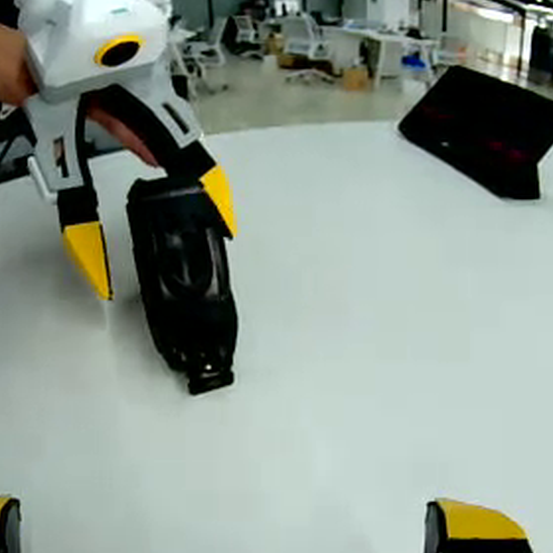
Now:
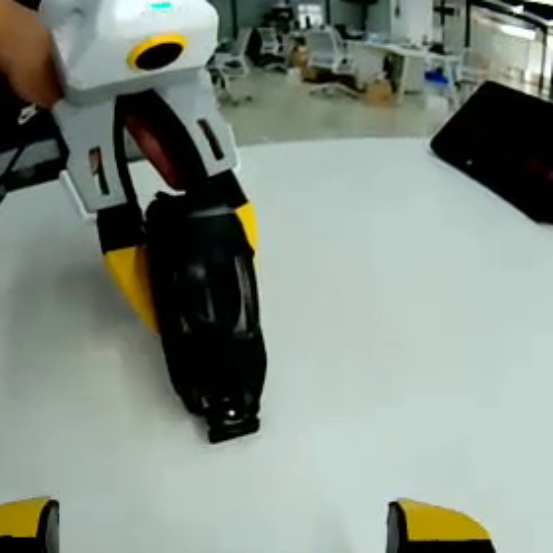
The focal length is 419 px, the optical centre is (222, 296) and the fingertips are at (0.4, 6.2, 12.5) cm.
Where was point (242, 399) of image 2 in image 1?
[217, 354]
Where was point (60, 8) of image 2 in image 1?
[35, 20]
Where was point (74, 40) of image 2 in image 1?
[47, 45]
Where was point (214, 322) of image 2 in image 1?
[189, 286]
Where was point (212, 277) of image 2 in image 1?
[187, 245]
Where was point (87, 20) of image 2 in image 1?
[58, 28]
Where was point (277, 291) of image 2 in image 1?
[256, 270]
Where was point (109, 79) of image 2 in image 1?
[79, 77]
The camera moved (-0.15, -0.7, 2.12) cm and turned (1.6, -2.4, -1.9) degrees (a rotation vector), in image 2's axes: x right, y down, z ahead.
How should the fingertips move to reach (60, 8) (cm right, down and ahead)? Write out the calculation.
Same point in image 1: (35, 20)
Lens distortion: too large to triangulate
Depth by eye: about 14.7 cm
Right of the camera: about -7.4 cm
Down from the camera: about -13.1 cm
From the fingertips = (right, down, depth) - fingertips = (-7.4, -13.1, 14.7) - (0.4, 6.2, 12.5) = (-7.8, -19.3, 2.2) cm
Is that point where the fingertips would close? no
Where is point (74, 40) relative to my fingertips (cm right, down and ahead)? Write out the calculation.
Same point in image 1: (47, 45)
Lens distortion: too large to triangulate
Depth by eye: about 15.3 cm
Right of the camera: about -6.6 cm
Down from the camera: about -11.5 cm
From the fingertips = (right, down, depth) - fingertips = (-6.6, -11.5, 15.3) - (0.4, 6.2, 12.5) = (-7.0, -17.7, 2.8) cm
Is that point where the fingertips would close? no
